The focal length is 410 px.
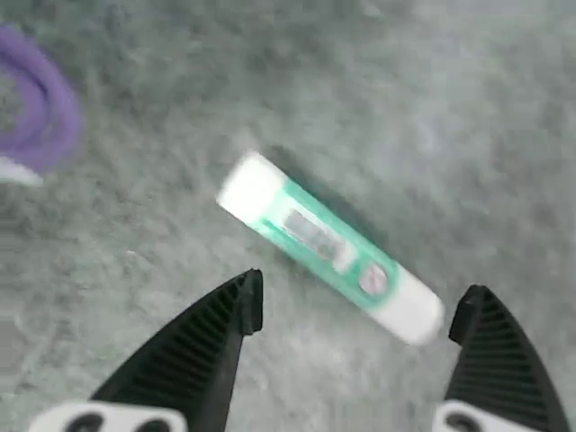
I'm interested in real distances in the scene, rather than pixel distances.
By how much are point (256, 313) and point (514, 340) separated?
6.8 centimetres

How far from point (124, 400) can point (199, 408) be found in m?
0.01

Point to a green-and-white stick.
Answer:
[328, 247]

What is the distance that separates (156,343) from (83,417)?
0.087ft

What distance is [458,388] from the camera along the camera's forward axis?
0.270 feet

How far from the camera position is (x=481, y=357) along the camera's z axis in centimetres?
9.0

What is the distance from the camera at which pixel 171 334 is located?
3.91 inches

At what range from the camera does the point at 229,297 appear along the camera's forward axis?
0.381ft

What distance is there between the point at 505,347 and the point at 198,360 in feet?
0.23

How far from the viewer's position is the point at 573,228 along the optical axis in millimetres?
179

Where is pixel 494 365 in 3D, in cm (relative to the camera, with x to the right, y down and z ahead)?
(4.5, 3.3, 8.7)

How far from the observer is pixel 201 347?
96 millimetres

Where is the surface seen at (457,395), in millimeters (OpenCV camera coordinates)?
(34, 36, 80)

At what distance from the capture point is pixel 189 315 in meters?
0.11

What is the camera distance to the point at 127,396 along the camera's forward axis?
81 mm
